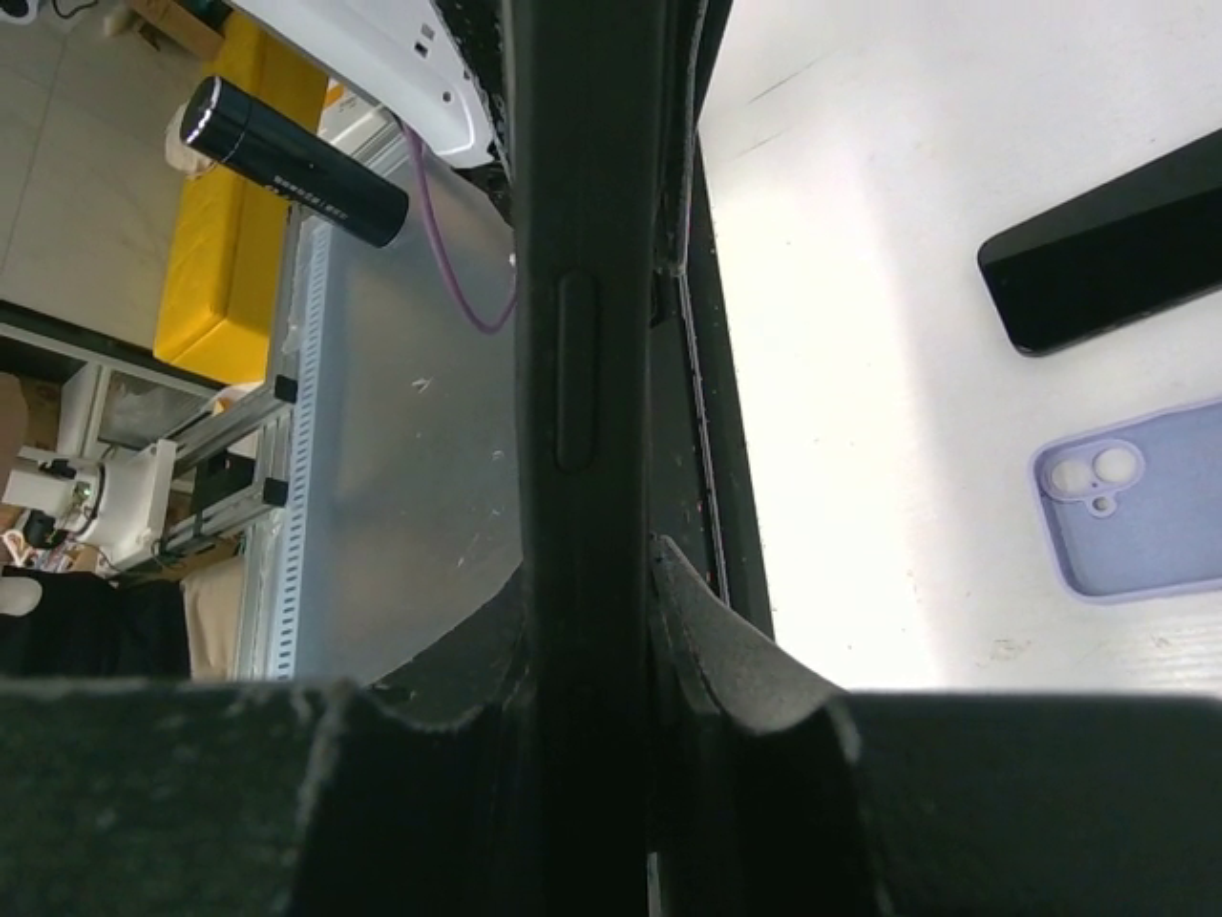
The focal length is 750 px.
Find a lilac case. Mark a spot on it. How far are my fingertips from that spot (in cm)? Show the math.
Where the fingertips would meet: at (606, 552), depth ≈ 14.9 cm
Lilac case: at (1131, 491), depth ≈ 32.0 cm
Ahead = object depth - fingertip depth = 32.0 - 14.9 = 17.1 cm
Right of the fingertips ≈ 22.7 cm
Down from the fingertips ≈ -0.6 cm
Straight-line distance = √(ahead² + right² + down²) = √(17.1² + 22.7² + (-0.6)²) = 28.4 cm
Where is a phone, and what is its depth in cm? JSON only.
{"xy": [1131, 249], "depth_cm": 34.1}
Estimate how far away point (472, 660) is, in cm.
8.4
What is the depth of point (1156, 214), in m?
0.34
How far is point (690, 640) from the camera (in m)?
0.09
